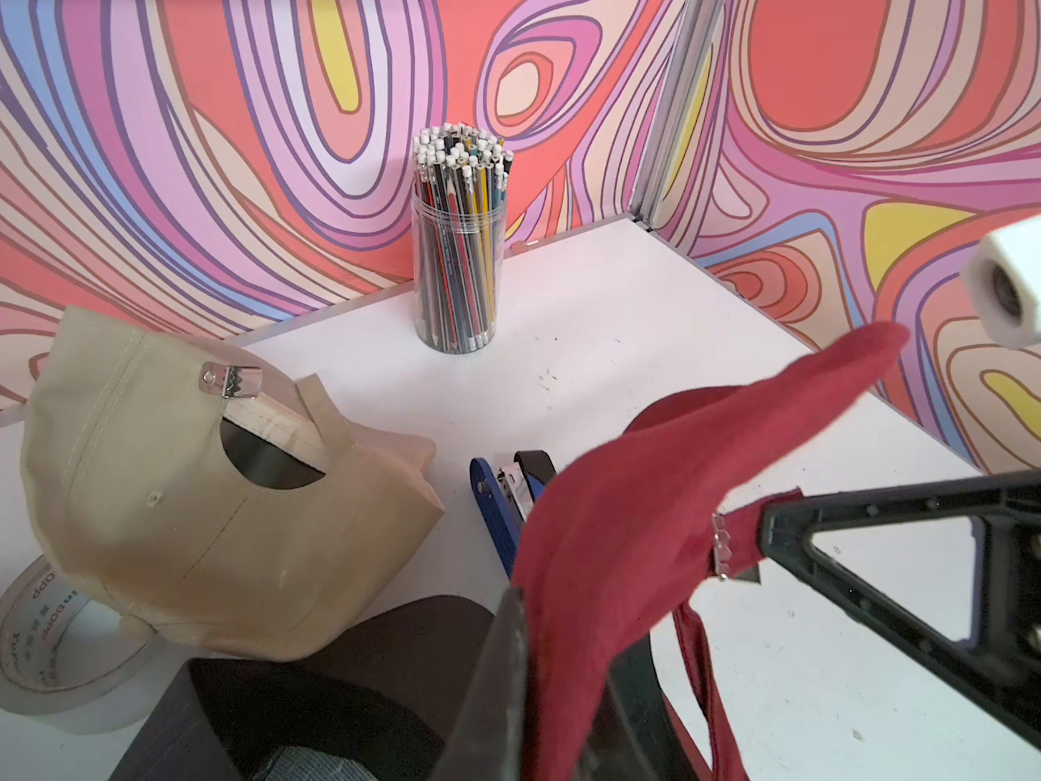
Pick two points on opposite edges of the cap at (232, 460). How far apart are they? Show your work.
Actual span ≈ 16.4 cm
Edges: (168, 639), (268, 364)
Span in the image = √((268 − 168)² + (639 − 364)²) = 293 px
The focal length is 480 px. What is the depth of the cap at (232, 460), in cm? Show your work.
Distance from the camera = focal length × actual span / span in the image = 480 × 16.4 / 293 = 26.9 cm
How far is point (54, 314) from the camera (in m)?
0.39
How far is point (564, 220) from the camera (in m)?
0.71
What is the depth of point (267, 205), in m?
0.45
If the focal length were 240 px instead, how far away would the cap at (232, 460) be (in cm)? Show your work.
Distance from the camera = focal length × actual span / span in the image = 240 × 16.4 / 293 = 13.4 cm
